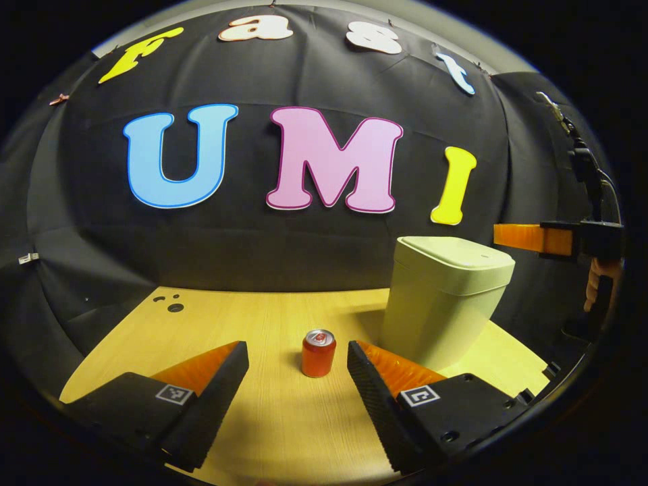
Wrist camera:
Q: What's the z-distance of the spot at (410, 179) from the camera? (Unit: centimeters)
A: About 54.8 centimeters.
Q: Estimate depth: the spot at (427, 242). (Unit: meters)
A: About 0.369 meters.
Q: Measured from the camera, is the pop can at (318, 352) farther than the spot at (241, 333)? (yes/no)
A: No.
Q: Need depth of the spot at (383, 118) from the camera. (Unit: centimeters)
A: About 49.0 centimeters.
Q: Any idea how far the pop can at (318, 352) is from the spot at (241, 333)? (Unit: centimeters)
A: About 23.6 centimeters.
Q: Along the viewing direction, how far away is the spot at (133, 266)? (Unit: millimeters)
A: About 490 millimeters.
